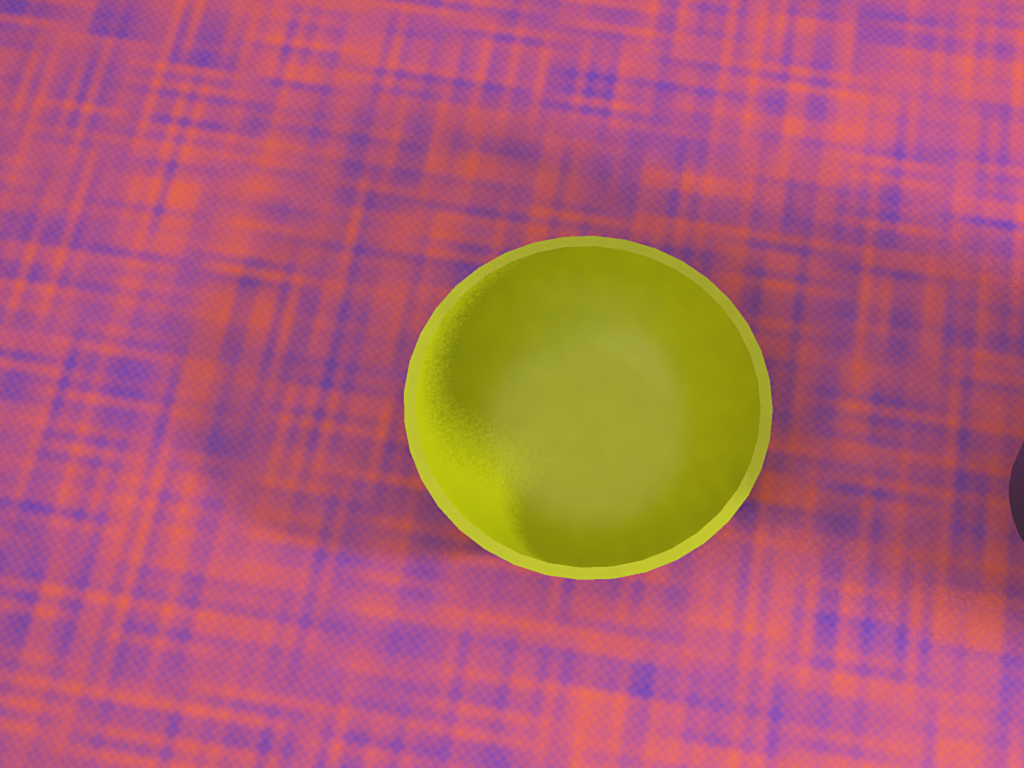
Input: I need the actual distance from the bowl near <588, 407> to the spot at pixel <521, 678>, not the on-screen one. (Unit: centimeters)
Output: Approx. 7.5 cm.
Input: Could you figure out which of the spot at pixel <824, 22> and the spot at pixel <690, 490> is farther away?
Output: The spot at pixel <824, 22>.
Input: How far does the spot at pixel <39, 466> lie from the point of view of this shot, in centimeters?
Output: Approx. 40.9 cm.
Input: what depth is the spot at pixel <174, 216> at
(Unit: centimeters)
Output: Approx. 43.7 cm.
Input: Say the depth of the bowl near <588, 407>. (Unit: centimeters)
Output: Approx. 40.9 cm.
